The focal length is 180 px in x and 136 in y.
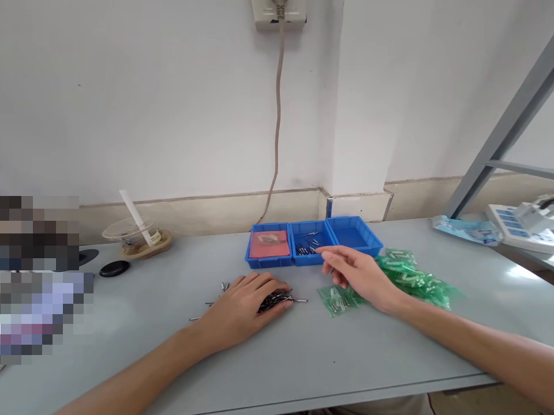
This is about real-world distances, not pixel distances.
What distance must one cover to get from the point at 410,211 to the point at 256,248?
0.589 m

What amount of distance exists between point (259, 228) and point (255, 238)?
0.067 meters

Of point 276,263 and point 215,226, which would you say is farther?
point 215,226

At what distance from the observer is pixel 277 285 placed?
321 millimetres

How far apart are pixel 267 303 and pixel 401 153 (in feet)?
1.894

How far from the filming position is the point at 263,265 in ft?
1.326

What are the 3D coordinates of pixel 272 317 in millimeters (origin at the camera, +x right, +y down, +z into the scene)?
(-5, 233, 293)

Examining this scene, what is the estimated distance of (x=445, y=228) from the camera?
0.433 m

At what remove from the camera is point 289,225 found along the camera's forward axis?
49.2cm

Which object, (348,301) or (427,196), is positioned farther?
(427,196)

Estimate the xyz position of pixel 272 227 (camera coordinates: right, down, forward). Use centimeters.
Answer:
(-1.1, 7.4, 50.4)

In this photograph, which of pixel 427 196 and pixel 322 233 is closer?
pixel 322 233

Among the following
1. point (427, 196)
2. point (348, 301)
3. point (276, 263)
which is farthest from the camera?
point (427, 196)

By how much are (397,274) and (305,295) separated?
18.5 centimetres

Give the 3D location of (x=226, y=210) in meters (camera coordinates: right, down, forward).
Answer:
(-0.157, 0.015, 0.594)

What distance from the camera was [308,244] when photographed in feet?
1.519

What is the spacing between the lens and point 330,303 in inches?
12.37

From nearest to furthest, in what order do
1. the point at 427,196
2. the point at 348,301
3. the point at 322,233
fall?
the point at 348,301 < the point at 322,233 < the point at 427,196

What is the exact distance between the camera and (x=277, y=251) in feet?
1.283

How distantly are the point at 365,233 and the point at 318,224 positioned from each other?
12.5cm

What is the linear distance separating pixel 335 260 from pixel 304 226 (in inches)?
8.26

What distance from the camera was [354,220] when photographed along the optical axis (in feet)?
1.616

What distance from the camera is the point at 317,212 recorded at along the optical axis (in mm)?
600
